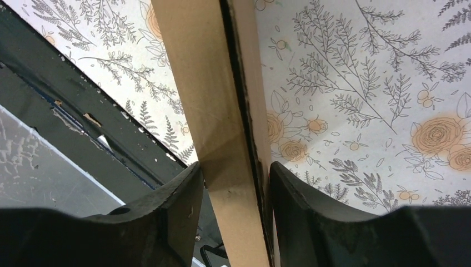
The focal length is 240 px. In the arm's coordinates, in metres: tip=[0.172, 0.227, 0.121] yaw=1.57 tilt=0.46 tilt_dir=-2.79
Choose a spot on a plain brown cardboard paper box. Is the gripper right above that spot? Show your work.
Plain brown cardboard paper box: at (215, 61)
Going straight down, the gripper lands at: (236, 165)
Gap right in the picture: about -0.005 m
Gap up in the picture: about 0.066 m
Picture right, in the arm's axes = (cos(yaw), sin(yaw)) = (cos(1.57), sin(1.57)) = (0.001, 1.000)
Picture up, in the arm's axes = (-sin(yaw), cos(yaw)) = (-1.000, 0.001)
Move = gap right * picture right + gap up * picture up = -0.005 * (0.001, 1.000) + 0.066 * (-1.000, 0.001) = (-0.066, -0.005) m
New position = tip + move = (0.172, 0.227) + (-0.066, -0.005) = (0.106, 0.222) m
Length of the move = sqrt((-0.066)^2 + (-0.005)^2) = 0.066 m
Lined up (within 0.02 m)? 0.066 >= 0.02, so no
